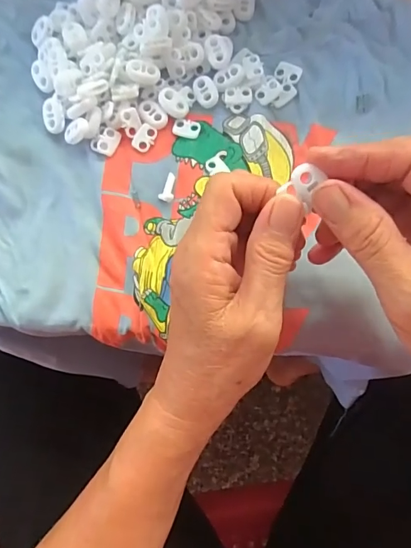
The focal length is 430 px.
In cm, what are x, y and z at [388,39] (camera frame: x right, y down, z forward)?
(12.6, -16.2, 29.5)

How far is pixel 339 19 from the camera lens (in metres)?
0.302

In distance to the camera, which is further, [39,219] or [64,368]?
[64,368]

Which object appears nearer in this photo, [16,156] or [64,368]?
[16,156]

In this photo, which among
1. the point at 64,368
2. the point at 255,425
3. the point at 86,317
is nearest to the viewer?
the point at 86,317

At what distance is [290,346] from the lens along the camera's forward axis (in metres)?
0.272

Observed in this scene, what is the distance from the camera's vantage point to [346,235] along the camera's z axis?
0.639ft

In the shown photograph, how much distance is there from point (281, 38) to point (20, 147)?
0.642 feet

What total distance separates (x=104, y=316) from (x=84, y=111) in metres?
0.136

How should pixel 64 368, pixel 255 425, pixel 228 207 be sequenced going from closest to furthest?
pixel 228 207, pixel 64 368, pixel 255 425

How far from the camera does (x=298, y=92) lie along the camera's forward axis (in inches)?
11.56

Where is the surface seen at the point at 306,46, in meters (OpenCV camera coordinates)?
(0.070, -0.158, 0.298)

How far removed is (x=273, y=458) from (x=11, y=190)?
0.659 metres

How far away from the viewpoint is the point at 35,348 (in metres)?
0.310

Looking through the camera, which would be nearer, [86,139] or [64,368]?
[86,139]

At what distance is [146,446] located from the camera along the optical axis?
227 millimetres

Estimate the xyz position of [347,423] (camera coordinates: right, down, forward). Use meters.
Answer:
(0.125, 0.132, 0.377)

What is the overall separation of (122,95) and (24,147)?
0.075 meters

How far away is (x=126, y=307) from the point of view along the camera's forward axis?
27.2cm

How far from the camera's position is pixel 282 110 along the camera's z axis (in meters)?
0.294

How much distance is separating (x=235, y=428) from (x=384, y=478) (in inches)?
17.39

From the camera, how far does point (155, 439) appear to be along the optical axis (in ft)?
0.741

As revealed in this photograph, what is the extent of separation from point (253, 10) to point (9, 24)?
17.4 cm
